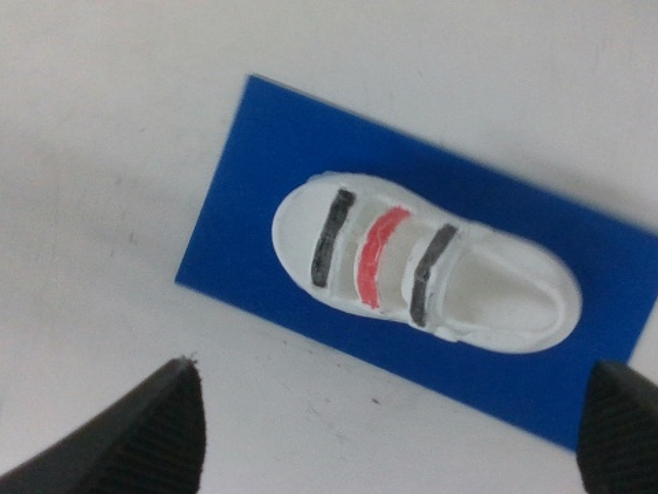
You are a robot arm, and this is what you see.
Can you tell how far the shoe at (x=418, y=268) is from the camera? (in centimetres)
22.3 centimeters
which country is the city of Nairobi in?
Kenya
Say the depth of the mat at (x=261, y=179). (in centimetres)
26.7 centimeters
Please determine how far apart the shoe at (x=418, y=268) and the mat at (x=261, y=179) are. (in centimetres)
8.5 centimeters
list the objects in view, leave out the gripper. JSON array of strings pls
["white toy shoe with black and red straps", "blue rectangular card", "white surface"]
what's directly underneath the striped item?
A blue rectangle
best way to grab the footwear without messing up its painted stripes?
Grip gently by its outer sides
